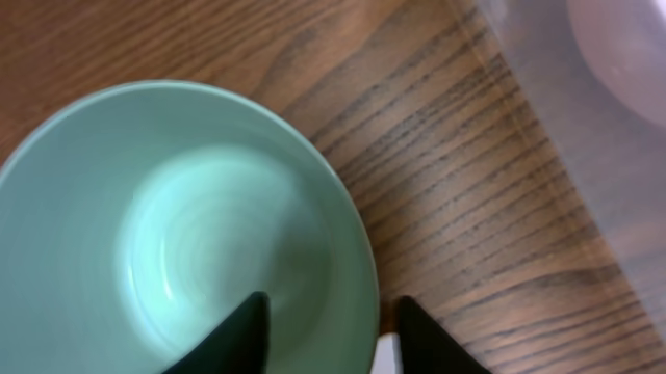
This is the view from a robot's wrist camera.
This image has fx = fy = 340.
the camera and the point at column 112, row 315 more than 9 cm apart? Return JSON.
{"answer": true}
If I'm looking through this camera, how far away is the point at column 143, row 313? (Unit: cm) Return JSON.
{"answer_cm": 13.0}
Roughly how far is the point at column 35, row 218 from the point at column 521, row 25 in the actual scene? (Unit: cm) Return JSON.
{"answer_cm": 17.3}
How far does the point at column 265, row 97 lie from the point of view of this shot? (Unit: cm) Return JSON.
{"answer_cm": 13.6}
